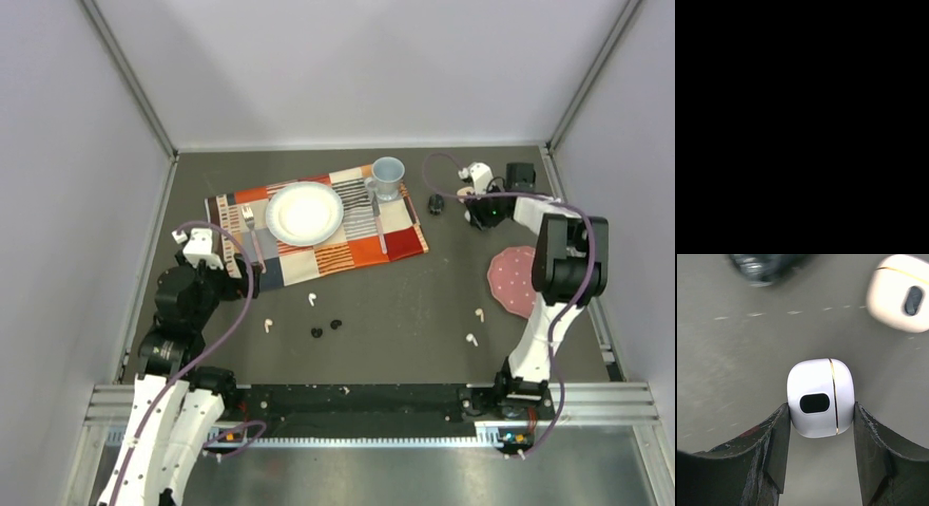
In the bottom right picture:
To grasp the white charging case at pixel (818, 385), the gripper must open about 1.7 in.
